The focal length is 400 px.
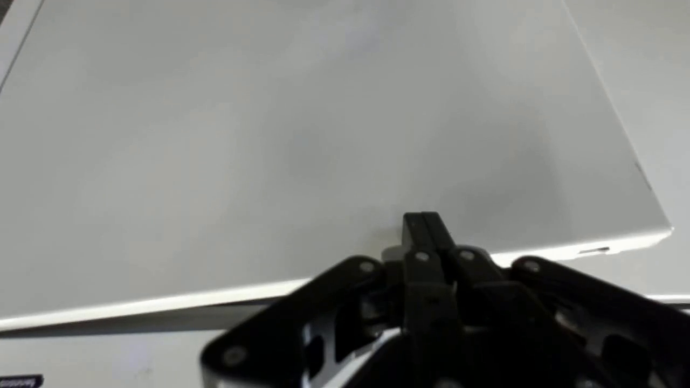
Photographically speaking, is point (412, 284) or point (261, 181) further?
point (261, 181)

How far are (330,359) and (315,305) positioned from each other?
1.8 centimetres

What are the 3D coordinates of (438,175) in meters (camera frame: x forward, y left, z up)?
(0.219, -0.050, 0.011)

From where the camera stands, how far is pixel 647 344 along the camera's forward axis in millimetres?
95

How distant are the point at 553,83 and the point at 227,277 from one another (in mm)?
216

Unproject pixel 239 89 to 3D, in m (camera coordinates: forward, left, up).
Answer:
(0.272, 0.075, 0.073)

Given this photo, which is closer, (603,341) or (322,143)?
(603,341)

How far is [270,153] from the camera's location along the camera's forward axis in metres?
0.244

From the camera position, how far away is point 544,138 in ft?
0.712

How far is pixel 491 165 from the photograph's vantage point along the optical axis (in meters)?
0.216

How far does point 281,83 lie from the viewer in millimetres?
268

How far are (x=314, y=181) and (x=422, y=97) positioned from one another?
84 mm

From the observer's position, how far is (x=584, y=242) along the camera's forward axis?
0.191 meters

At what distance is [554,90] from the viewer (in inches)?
9.01

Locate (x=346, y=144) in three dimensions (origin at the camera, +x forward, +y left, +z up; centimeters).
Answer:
(23.8, 0.1, 3.1)

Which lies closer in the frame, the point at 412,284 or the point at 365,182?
the point at 412,284

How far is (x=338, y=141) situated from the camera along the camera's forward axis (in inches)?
9.42

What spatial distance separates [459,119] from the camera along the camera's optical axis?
9.11 inches

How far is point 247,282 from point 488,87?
180 mm

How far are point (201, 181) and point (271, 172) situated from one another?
0.046 metres

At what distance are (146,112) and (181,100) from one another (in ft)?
0.089
